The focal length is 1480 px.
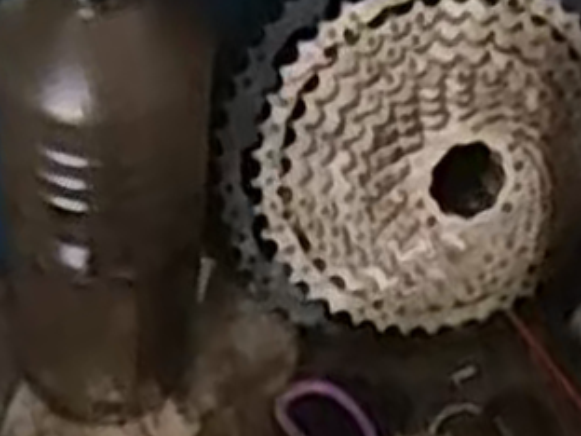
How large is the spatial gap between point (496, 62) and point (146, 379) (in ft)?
0.644

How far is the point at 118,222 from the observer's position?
1.719 ft

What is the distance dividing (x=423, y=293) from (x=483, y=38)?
0.388 ft

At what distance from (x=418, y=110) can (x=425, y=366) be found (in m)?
0.128

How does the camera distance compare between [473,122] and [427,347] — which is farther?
[427,347]

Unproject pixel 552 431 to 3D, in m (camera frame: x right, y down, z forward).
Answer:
(0.115, 0.094, 0.654)

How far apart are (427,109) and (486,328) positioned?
0.124 m

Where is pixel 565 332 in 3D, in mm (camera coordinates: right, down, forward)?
(126, 53, 682)

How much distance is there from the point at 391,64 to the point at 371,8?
0.025 meters

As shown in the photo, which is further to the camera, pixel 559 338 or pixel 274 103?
pixel 559 338

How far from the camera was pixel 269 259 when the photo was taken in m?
0.641

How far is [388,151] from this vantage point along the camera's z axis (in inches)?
24.13

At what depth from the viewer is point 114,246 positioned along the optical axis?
0.533 m

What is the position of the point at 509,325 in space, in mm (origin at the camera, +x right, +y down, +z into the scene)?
(100, 49, 679)

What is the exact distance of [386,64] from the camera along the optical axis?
610mm

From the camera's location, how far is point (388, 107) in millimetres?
609

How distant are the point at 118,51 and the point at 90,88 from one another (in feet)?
0.049

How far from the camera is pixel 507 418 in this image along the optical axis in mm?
659

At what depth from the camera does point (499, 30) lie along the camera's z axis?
2.039 ft

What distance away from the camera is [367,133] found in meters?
0.613
